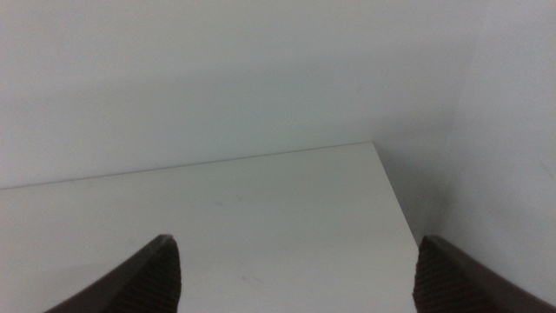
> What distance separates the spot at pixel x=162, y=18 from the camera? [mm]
486 millimetres
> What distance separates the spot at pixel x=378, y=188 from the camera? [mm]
598 millimetres
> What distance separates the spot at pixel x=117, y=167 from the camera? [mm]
645 millimetres
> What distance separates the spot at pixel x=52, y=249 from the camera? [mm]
556 millimetres
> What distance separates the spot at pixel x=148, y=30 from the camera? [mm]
495 millimetres
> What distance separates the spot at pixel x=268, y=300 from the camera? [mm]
484 millimetres
